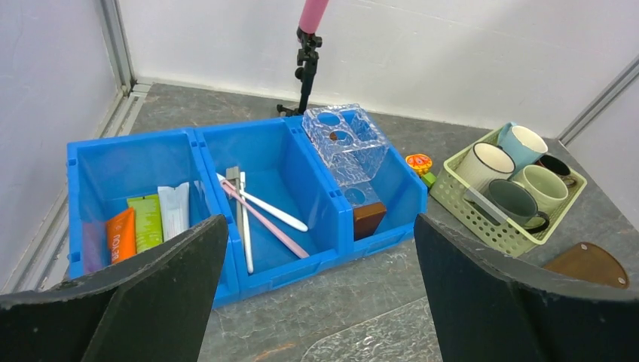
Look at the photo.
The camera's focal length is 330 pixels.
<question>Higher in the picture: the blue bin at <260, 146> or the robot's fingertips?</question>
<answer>The blue bin at <260, 146>.</answer>
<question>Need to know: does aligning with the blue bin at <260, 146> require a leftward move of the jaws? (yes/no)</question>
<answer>Yes.</answer>
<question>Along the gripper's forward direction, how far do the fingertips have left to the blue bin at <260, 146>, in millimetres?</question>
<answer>315 millimetres.</answer>
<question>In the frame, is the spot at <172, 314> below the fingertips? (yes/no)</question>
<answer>Yes.</answer>
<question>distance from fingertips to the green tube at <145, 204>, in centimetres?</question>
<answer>42.1 centimetres.</answer>
